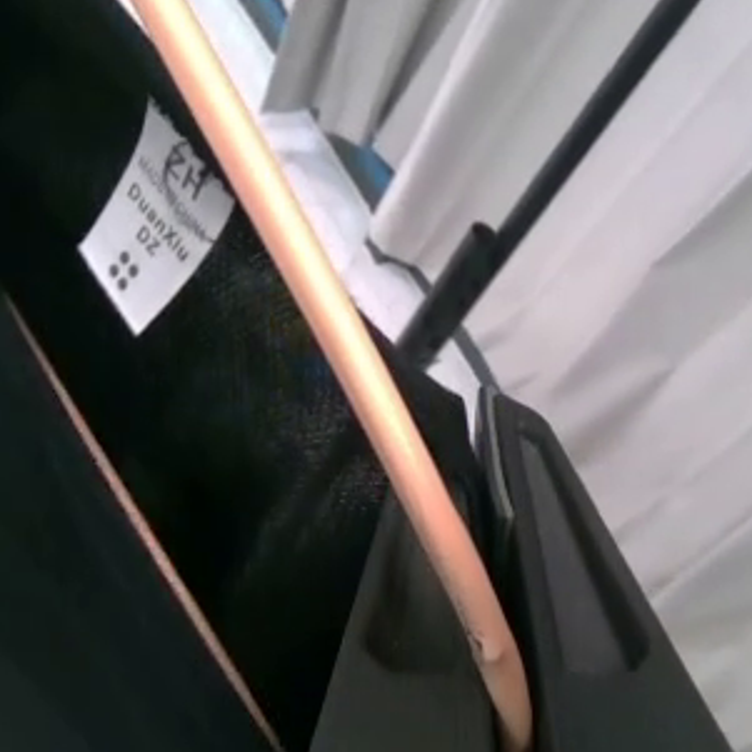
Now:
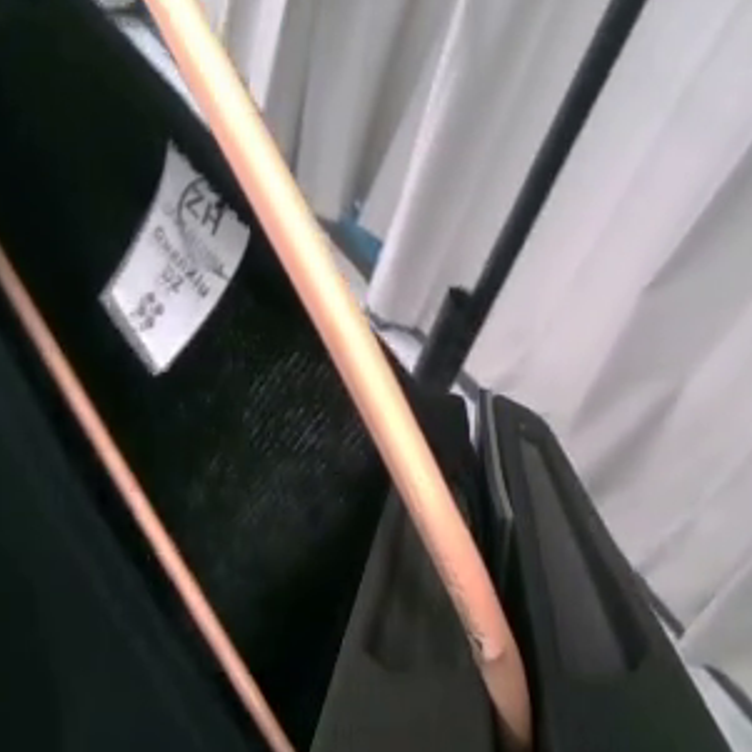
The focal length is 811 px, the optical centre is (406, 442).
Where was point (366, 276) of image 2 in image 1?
[371, 204]
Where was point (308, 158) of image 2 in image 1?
[341, 74]
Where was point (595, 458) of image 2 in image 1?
[578, 424]
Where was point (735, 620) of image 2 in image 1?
[690, 607]
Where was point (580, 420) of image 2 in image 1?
[567, 385]
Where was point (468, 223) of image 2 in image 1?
[486, 166]
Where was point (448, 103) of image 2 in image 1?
[486, 35]
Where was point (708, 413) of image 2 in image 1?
[697, 398]
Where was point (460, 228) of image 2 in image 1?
[477, 170]
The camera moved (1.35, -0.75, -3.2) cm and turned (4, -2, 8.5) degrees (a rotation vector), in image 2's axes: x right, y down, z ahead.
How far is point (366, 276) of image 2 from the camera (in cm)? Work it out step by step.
In image 1: (371, 204)
Lens distortion: small
Corrected for the turn = (371, 204) rotated by (-4, 2, -8.5) degrees = (370, 270)
Disparity in y = 270 - 276 = -6 px, too small to triangulate
Estimated depth ~ 189.5 cm
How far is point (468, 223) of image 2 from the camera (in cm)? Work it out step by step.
In image 1: (486, 166)
Lens distortion: small
Corrected for the turn = (486, 166) rotated by (-4, 2, -8.5) degrees = (476, 216)
Disparity in x = 476 - 468 = 8 px, too small to triangulate
Estimated depth ~ 166.5 cm
